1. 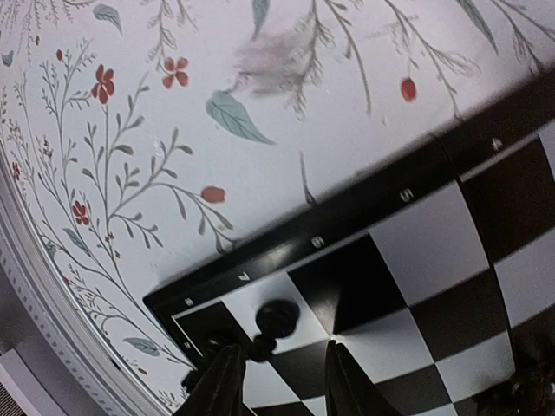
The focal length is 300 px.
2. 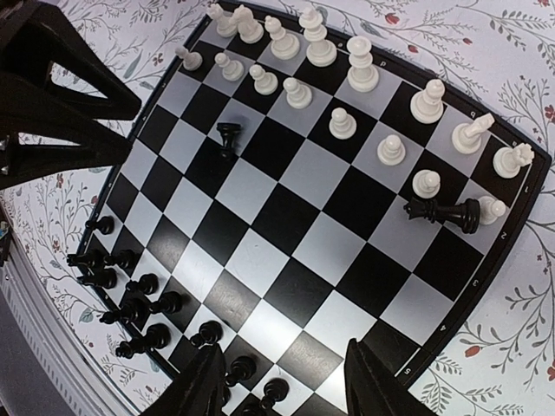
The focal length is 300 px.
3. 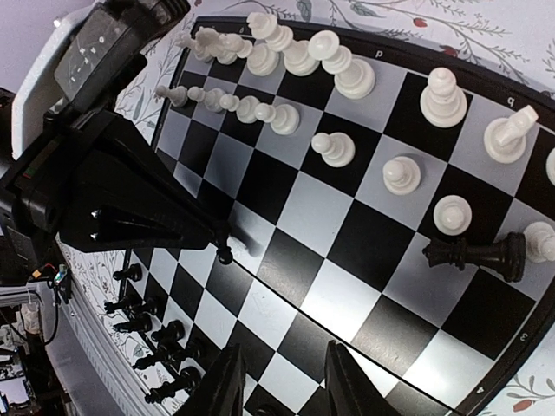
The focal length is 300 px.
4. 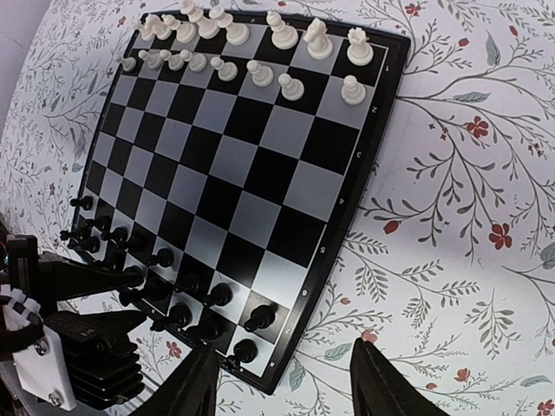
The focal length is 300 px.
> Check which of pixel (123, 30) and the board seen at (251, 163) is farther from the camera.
pixel (123, 30)
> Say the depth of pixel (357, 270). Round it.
about 19 centimeters
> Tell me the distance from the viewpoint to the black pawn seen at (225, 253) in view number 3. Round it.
about 16 centimeters
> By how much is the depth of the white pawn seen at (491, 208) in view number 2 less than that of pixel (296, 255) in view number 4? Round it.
7 centimeters
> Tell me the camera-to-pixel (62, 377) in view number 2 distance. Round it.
about 27 centimeters
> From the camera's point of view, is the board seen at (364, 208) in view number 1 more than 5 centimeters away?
yes
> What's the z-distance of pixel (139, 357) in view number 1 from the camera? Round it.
about 17 centimeters
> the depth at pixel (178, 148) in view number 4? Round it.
about 23 centimeters
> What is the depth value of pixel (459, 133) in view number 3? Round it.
about 10 centimeters
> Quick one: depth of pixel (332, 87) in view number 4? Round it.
about 19 centimeters
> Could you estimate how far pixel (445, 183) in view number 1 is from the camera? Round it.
about 8 centimeters
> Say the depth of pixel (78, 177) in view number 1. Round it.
about 14 centimeters
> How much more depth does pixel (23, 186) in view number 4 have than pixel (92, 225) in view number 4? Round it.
about 13 centimeters
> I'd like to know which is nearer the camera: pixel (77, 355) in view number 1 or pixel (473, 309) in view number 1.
pixel (473, 309) in view number 1
